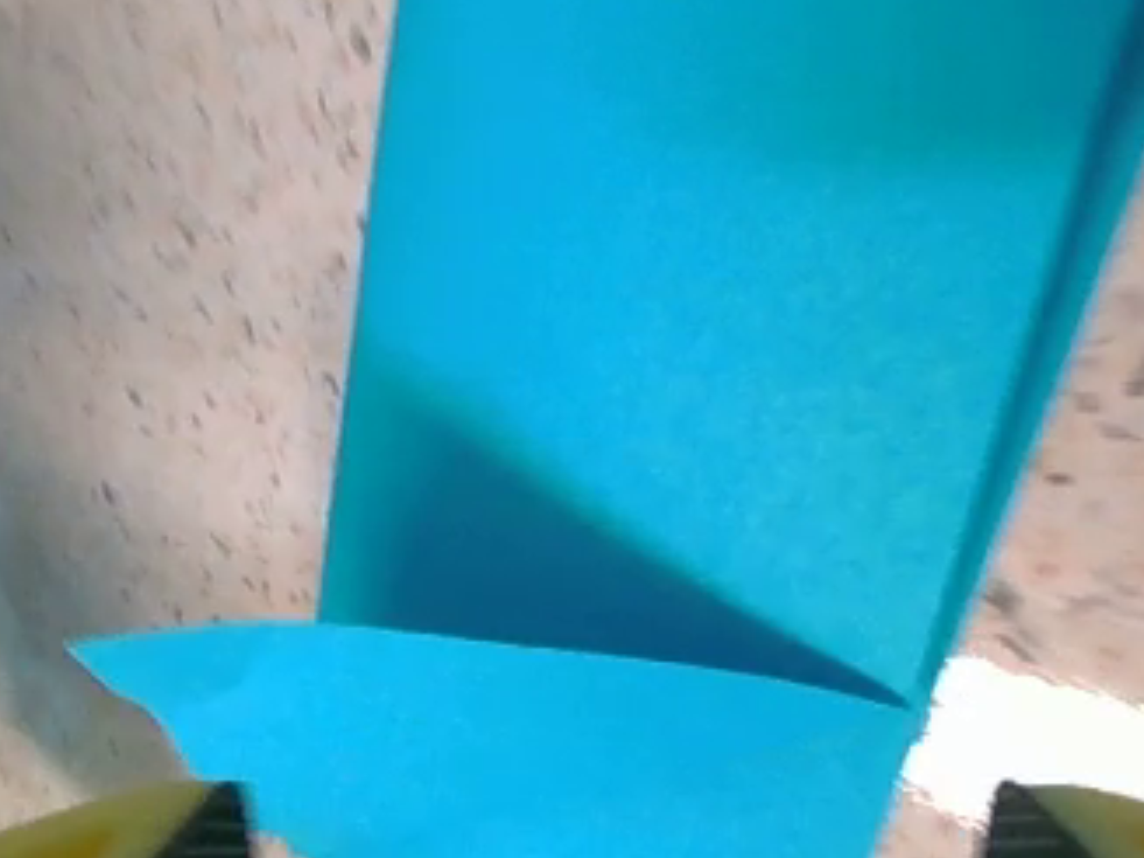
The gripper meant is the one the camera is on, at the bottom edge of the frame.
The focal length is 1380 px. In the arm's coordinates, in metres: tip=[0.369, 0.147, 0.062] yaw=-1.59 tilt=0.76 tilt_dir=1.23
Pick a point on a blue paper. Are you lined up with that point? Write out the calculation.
Blue paper: at (792, 29)
Going straight down, the gripper lands at: (1021, 578)
Gap right in the image ≈ -0.027 m
Gap up in the image ≈ 0.052 m
Image right, in the arm's axes = (cos(yaw), sin(yaw)) = (cos(-1.59), sin(-1.59)) = (-0.019, -1.000)
Image up, in the arm's axes = (-sin(yaw), cos(yaw)) = (1.000, -0.019)
Move = gap right × image right + gap up × image up = -0.027 × (-0.019, -1.000) + 0.052 × (1.000, -0.019) = (0.053, 0.026) m
Target = tip + move = (0.369, 0.147) + (0.053, 0.026) = (0.422, 0.173) m
Length of the move = √(0.053² + 0.026²) = 0.059 m
Lined up (within 0.02 m)? 0.059 ≥ 0.02, so no
